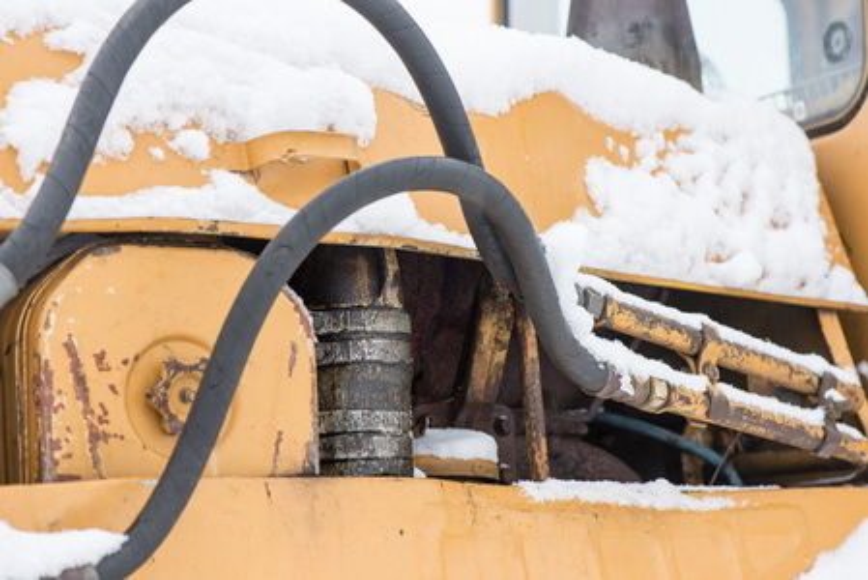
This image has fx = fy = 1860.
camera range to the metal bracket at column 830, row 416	3535 millimeters
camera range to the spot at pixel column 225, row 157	2743 millimeters
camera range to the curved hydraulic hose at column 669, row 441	3821 millimeters
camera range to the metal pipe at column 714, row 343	3312 millimeters
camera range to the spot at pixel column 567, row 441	3637 millimeters
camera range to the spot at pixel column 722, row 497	3265 millimeters
